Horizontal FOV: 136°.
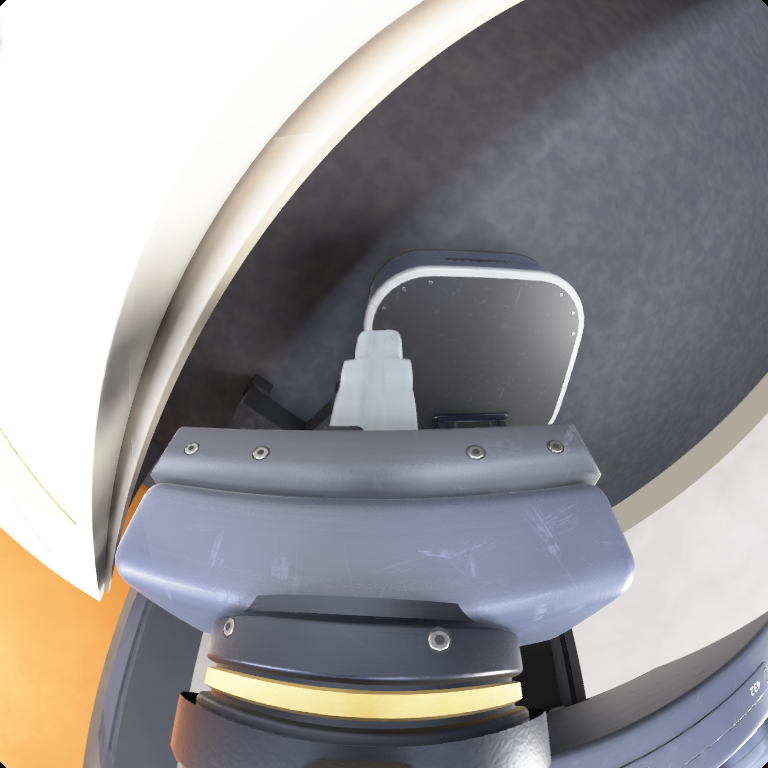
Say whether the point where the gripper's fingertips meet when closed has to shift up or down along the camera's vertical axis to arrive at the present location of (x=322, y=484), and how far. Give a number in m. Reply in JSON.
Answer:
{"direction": "down", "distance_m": 0.039}

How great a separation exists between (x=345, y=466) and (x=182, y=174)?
0.091 m

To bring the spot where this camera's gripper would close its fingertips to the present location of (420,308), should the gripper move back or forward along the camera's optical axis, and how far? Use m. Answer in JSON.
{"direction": "forward", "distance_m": 0.434}

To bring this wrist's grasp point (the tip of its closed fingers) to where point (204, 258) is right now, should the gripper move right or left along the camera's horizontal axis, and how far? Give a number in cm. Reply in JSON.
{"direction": "left", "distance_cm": 8.0}

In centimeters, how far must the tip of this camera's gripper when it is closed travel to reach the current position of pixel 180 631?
45.5

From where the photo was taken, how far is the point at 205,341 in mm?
916

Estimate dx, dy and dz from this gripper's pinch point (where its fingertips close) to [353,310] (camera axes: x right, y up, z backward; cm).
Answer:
(-8.1, 18.1, -70.2)

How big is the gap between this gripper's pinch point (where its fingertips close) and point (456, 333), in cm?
49.1

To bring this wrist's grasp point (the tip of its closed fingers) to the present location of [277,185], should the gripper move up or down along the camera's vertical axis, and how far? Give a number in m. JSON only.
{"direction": "up", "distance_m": 0.062}

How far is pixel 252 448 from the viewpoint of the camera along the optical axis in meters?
0.074

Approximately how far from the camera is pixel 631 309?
82.2 cm

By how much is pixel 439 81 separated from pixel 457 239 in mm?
416

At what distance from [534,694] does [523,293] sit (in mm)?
670

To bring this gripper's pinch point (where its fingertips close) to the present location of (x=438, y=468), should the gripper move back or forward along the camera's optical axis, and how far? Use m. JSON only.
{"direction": "back", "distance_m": 0.095}

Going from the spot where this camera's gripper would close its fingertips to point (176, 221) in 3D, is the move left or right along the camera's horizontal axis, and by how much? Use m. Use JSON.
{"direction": "left", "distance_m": 0.068}

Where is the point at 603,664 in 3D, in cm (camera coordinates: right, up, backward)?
(141.0, -180.1, -117.3)

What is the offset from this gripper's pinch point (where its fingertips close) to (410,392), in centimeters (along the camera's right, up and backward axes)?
(1.1, -2.1, 5.0)

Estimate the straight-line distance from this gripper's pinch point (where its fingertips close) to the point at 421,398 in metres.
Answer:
0.562

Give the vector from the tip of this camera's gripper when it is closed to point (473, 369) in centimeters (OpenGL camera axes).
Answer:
(19.2, 1.2, -50.8)

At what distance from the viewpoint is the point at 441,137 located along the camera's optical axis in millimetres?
601
